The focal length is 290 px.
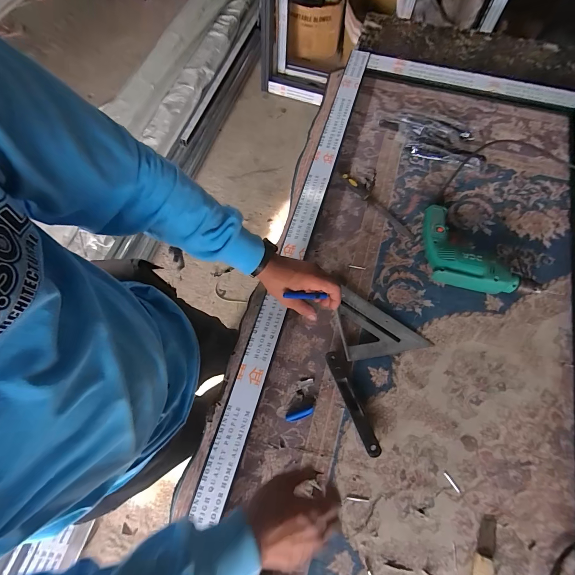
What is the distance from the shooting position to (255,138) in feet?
5.861

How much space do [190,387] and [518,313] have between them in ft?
2.220

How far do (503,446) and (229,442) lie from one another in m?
0.498

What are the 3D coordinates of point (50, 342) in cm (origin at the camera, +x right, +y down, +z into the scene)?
(-19.9, 4.7, 24.8)

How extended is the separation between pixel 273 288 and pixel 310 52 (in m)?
2.180

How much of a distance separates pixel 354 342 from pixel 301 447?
0.723ft

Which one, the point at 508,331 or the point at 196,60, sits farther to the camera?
the point at 196,60

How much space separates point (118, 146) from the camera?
320 millimetres

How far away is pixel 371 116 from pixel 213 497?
93.4 cm

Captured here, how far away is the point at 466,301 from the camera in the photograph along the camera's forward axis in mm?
631

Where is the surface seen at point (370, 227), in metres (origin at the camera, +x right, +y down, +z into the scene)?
(0.195, -0.141, 0.692)

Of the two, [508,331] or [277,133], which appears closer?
[508,331]

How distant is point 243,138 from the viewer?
1798 mm

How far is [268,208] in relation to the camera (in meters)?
1.607

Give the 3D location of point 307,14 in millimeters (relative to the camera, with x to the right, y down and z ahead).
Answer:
(122, -1642, 1775)

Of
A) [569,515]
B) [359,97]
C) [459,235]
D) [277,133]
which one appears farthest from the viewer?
[277,133]

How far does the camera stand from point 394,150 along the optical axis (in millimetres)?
767

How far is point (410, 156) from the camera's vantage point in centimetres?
75.8

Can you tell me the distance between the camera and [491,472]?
0.529m

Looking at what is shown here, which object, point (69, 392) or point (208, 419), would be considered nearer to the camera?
point (69, 392)

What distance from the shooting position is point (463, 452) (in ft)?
1.768

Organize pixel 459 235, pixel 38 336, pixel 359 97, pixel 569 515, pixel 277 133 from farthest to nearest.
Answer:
1. pixel 277 133
2. pixel 359 97
3. pixel 459 235
4. pixel 569 515
5. pixel 38 336

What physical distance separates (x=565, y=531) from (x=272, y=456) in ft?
1.656
